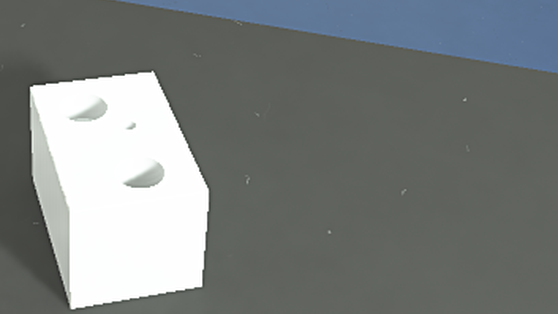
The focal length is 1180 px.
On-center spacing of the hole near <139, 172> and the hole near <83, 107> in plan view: 51 mm
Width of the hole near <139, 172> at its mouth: 21 mm
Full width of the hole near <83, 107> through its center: 22 mm
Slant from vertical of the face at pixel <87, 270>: 0 degrees
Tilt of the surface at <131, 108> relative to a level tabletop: 0 degrees
